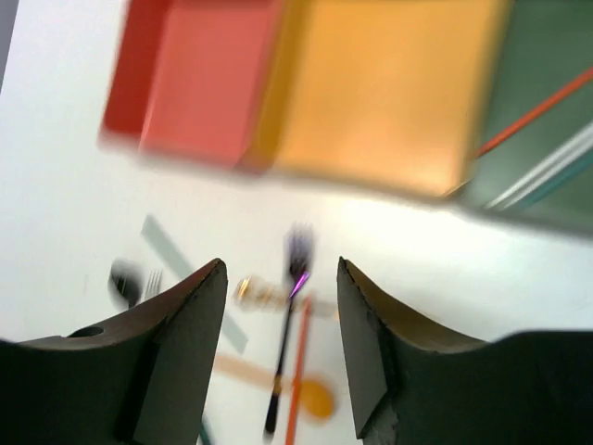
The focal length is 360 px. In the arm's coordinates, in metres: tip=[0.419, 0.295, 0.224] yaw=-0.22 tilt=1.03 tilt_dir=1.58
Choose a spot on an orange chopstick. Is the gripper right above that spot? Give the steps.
Orange chopstick: at (571, 87)
Going straight down, the gripper lands at: (369, 267)
Gap right in the picture ≈ 0.167 m
Gap up in the picture ≈ 0.147 m
Picture right, in the arm's axes = (cos(yaw), sin(yaw)) = (cos(-0.22), sin(-0.22)) = (0.976, -0.218)
Picture up, in the arm's axes = (-sin(yaw), cos(yaw)) = (0.218, 0.976)
Move = gap right × picture right + gap up × picture up = 0.167 × (0.976, -0.218) + 0.147 × (0.218, 0.976) = (0.195, 0.107) m
Goal = tip + move = (0.419, 0.295) + (0.195, 0.107) = (0.614, 0.402) m
Length of the move = √(0.195² + 0.107²) = 0.222 m
Lined up (within 0.02 m)? 0.222 ≥ 0.02, so no
